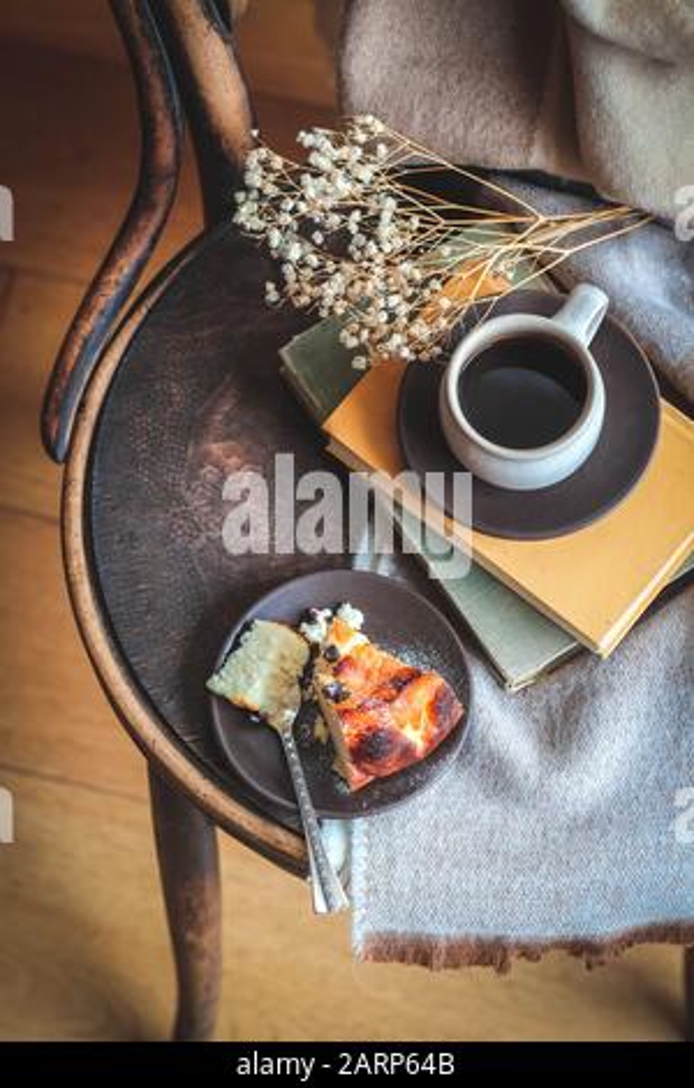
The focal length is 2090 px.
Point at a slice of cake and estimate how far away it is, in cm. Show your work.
Location: (375, 700)
Endpoints: (318, 614), (417, 760)
Size in pixels = √((417 - 318)² + (760 - 614)²) = 176 px
True size ≈ 9.7 cm
Depth = focal length × true size / size in pixels = 2090 × 9.7 / 176 = 115.2 cm
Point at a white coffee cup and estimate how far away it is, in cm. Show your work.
Location: (519, 339)
Endpoints: (486, 480), (584, 283)
Size in pixels = √((584 - 486)² + (480 - 283)²) = 220 px
True size ≈ 12.1 cm
Depth = focal length × true size / size in pixels = 2090 × 12.1 / 220 = 115.0 cm
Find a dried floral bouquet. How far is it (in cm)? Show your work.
Location: (396, 237)
Endpoints: (239, 214), (641, 223)
Size in pixels = √((641 - 239)² + (223 - 214)²) = 402 px
True size ≈ 23.6 cm
Depth = focal length × true size / size in pixels = 2090 × 23.6 / 402 = 122.7 cm
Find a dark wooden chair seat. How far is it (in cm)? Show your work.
Location: (181, 478)
Endpoints: (186, 751), (223, 228)
Size in pixels = √((223 - 186)² + (751 - 228)²) = 524 px
True size ≈ 31.3 cm
Depth = focal length × true size / size in pixels = 2090 × 31.3 / 524 = 124.8 cm
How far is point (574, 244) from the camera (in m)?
1.266
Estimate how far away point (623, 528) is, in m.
1.178
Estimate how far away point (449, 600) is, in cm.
120.4
